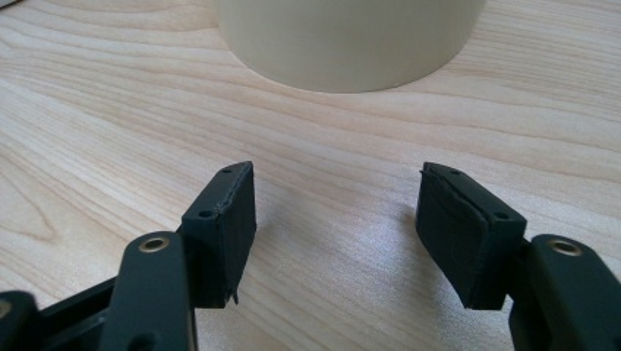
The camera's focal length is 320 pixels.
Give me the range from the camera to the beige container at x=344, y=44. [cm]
It's 12 cm away.

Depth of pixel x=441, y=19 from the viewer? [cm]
Around 12 cm.

